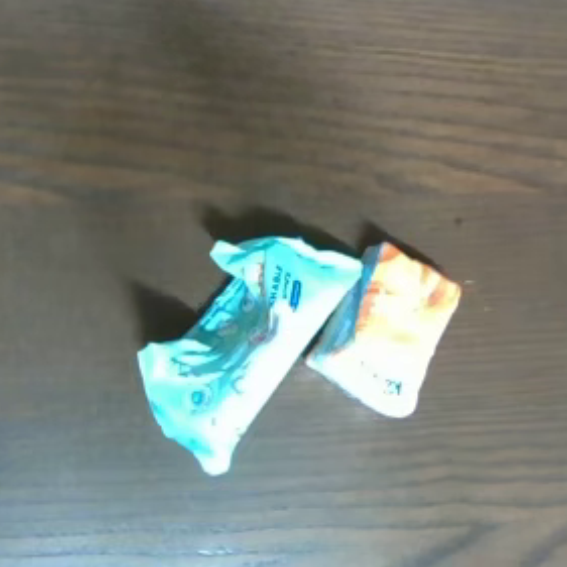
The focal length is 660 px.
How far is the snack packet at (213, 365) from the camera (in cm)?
30.3
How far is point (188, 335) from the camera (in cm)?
31.4
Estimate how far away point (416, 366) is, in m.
0.32
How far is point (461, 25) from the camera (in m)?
0.42
